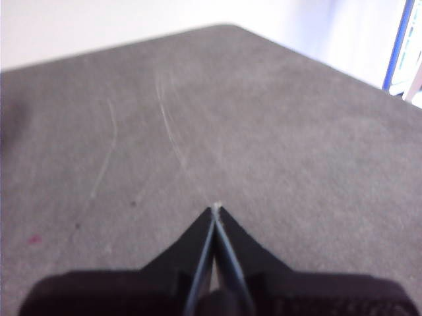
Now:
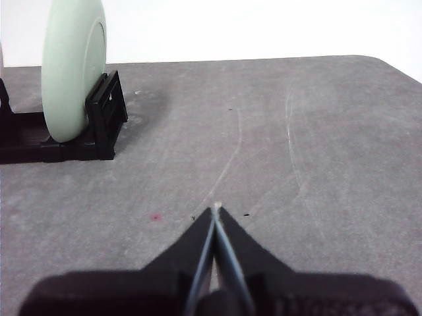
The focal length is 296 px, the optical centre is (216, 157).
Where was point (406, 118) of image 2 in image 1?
[262, 74]
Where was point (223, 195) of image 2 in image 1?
[106, 192]
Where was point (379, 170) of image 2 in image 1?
[246, 126]
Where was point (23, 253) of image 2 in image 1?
out of view
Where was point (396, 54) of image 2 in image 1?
[248, 17]
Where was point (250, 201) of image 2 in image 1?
[135, 189]
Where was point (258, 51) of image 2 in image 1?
[119, 36]
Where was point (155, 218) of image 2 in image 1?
[34, 240]
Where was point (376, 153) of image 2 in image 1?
[242, 112]
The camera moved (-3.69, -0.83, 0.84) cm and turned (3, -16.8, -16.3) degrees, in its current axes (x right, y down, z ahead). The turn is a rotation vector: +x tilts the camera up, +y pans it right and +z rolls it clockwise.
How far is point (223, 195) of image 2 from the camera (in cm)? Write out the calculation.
Same point in image 1: (106, 192)
Lens distortion: small
Without the rotation = (106, 192) rotated by (-3, 16.8, 16.3) degrees = (189, 186)
Parallax in x = 189 - 223 = -34 px
Pixels from centre = 189 - 216 = -27 px
Depth = (focal length · move right - pixels from centre · move ahead) / parallax = (296 · (-3.69) - (-27) · 0.84) / (-34) = (-1092.24 - (-22.68)) / (-34) = -1069.56 / (-34) = 31.5 cm
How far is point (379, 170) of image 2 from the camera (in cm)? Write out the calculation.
Same point in image 1: (246, 126)
Lens distortion: small
Without the rotation = (246, 126) rotated by (-3, 16.8, 16.3) degrees = (344, 163)
Parallax in x = 344 - 379 = -35 px
Pixels from centre = 344 - 216 = 128 px
Depth = (focal length · move right - pixels from centre · move ahead) / parallax = (296 · (-3.69) - 128 · 0.84) / (-35) = (-1092.24 - 107.52) / (-35) = -1199.76 / (-35) = 34.3 cm
